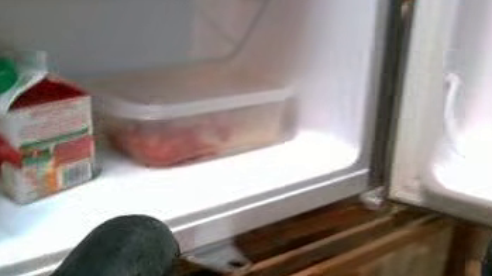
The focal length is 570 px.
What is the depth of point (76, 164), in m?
0.46
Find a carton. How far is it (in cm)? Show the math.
Pixel: (28, 130)
Edges: (14, 56), (44, 198)
Size in pixels = sqrt((44 - 14)^2 + (198 - 56)^2) = 145 px
Real size: about 10.9 cm
Depth = focal length * real size / size in pixels = 570 * 10.9 / 145 = 42.8 cm
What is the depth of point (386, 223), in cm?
55.0
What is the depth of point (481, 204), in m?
0.45
